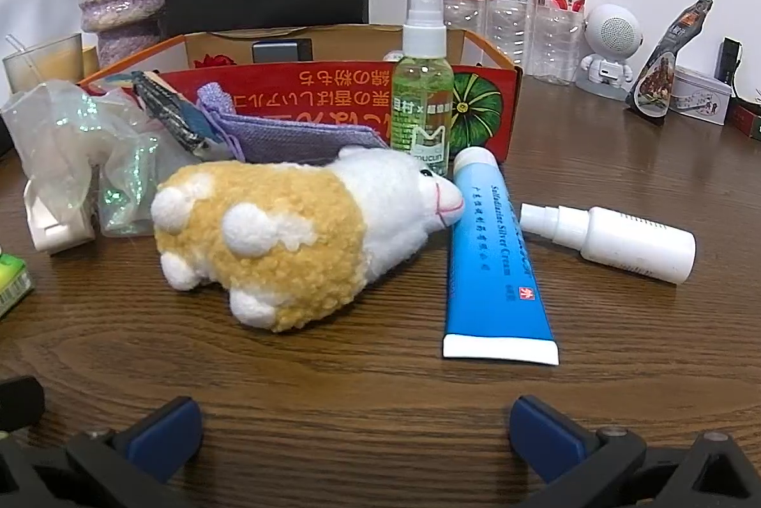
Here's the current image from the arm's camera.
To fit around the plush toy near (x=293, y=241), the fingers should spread 0.056 m.
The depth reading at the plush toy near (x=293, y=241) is 0.154 m.
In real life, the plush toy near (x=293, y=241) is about 0.130 m long.
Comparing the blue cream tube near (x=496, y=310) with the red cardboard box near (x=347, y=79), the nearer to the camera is the blue cream tube.
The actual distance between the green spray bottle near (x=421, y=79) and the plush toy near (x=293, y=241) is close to 0.115 m.
